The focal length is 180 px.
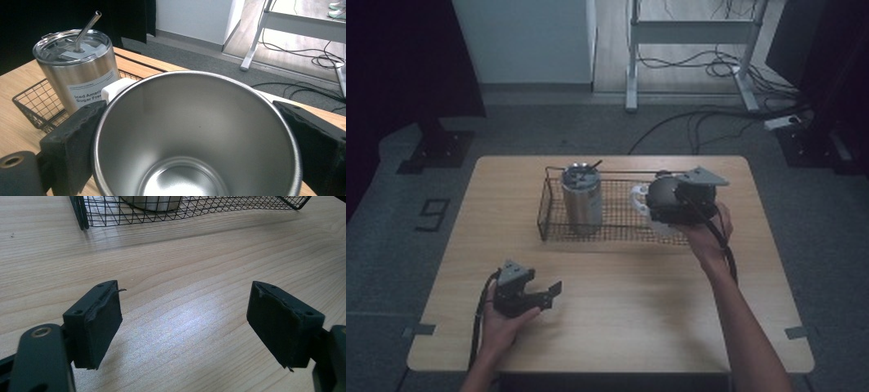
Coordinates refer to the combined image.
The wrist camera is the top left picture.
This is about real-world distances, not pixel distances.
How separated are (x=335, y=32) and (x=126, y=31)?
1699 mm

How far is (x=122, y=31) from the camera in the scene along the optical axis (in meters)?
1.409

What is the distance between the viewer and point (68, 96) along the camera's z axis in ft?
0.709

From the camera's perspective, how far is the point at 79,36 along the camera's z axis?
0.648 ft

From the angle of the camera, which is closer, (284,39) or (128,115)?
(128,115)

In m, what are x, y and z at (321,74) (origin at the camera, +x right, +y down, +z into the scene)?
(1.329, -0.210, 1.560)

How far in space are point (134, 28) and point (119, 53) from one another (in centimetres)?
95.8

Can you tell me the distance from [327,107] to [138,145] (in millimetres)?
1648

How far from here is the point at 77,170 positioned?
0.212 feet

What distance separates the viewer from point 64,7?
1.006m

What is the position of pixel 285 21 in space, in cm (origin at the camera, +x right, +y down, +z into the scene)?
(95.9, -65.2, 149.2)

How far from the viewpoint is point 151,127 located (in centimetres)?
10.3

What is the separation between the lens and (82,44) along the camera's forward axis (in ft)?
0.693

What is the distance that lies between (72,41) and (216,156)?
0.684 feet

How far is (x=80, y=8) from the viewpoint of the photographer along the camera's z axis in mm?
1089

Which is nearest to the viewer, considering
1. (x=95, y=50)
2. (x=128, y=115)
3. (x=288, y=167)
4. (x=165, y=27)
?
(x=288, y=167)

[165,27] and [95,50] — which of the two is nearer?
[95,50]
